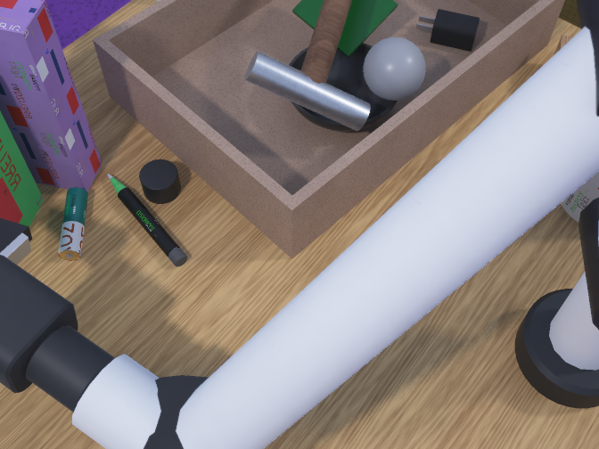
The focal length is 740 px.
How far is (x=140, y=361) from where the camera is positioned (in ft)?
1.938

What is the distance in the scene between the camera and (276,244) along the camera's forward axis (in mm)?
649

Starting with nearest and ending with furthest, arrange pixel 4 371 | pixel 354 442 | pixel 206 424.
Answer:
pixel 206 424 < pixel 4 371 < pixel 354 442

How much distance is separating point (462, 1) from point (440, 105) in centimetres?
21.2

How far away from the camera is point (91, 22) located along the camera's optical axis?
1.739 meters

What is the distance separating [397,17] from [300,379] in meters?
0.526

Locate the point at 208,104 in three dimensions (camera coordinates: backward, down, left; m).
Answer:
(-0.734, -0.118, 0.090)

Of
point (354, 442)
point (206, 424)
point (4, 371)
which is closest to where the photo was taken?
point (206, 424)

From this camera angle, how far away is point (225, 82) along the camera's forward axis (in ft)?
2.463

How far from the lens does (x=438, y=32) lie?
30.14 inches

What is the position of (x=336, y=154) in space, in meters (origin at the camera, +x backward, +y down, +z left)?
(-0.701, -0.066, -0.035)

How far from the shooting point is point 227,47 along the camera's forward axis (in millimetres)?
778

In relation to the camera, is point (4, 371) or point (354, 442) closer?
point (4, 371)

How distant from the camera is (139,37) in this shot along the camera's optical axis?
706 millimetres

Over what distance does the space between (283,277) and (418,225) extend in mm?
294

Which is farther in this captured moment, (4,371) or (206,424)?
(4,371)

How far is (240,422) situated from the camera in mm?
410

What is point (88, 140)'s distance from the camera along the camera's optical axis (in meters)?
0.658

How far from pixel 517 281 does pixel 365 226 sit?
0.139m

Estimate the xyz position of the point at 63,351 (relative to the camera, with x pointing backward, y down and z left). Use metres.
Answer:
(-0.460, 0.078, 0.145)

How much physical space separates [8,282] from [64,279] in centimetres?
15.9

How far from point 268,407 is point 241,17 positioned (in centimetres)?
51.0
